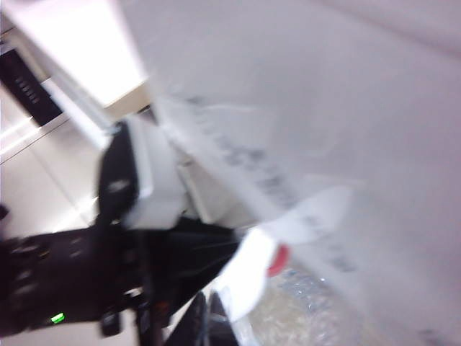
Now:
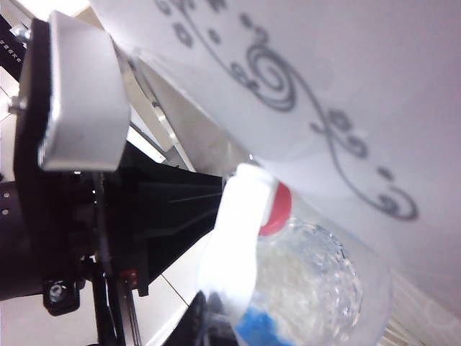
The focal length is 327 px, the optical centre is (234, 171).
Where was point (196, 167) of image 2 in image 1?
[214, 221]
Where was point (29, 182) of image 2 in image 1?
[104, 232]
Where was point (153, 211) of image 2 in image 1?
[185, 256]
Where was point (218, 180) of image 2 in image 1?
[228, 232]
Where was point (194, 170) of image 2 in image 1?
[212, 223]
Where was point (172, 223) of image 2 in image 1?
[198, 266]
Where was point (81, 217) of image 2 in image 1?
[133, 259]
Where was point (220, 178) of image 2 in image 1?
[230, 231]
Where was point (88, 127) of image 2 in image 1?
[163, 202]
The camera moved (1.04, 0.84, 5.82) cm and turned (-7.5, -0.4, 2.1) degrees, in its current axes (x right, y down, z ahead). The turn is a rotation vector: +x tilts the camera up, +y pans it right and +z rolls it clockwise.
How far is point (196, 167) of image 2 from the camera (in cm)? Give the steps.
In image 1: (214, 221)
Lens distortion: small
Corrected for the turn = (214, 221) rotated by (7.5, 0.4, -2.1) degrees = (218, 178)
Parallax in x = 218 - 196 = 22 px
Pixels from centre = 218 - 234 = -16 px
Depth = (focal length × move right - pixels from centre × move ahead) / parallax = (327 × 1.04 - (-16) × 5.82) / 22 = (340.08 - (-93.12)) / 22 = 433.2 / 22 = 19.7 cm
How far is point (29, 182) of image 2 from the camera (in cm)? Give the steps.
In image 1: (104, 232)
Lens distortion: small
Corrected for the turn = (104, 232) rotated by (7.5, 0.4, -2.1) degrees = (110, 193)
Parallax in x = 110 - 29 = 81 px
Pixels from centre = 110 - 234 = -124 px
Depth = (focal length × move right - pixels from centre × move ahead) / parallax = (327 × 1.04 - (-124) × 5.82) / 81 = (340.08 - (-721.68)) / 81 = 1061.76 / 81 = 13.1 cm
